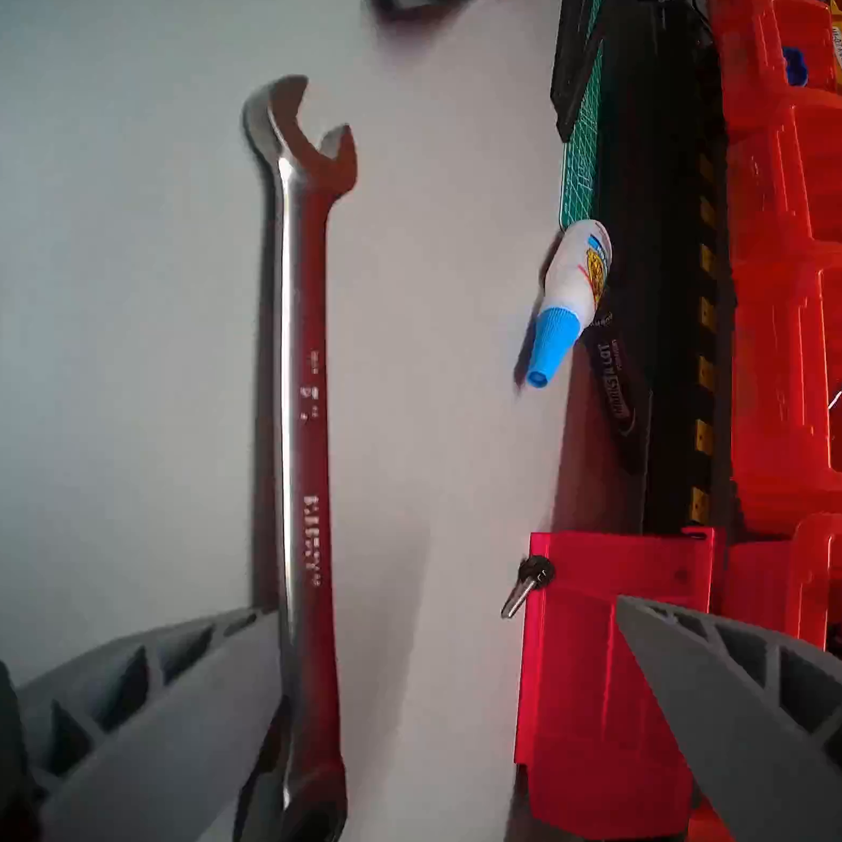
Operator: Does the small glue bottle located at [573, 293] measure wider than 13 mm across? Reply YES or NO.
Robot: YES
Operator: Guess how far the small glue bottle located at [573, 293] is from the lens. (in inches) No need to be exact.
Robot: about 9 in
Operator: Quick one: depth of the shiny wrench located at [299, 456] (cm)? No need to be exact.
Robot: about 11 cm
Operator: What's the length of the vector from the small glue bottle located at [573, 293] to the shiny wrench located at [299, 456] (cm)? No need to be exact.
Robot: about 16 cm
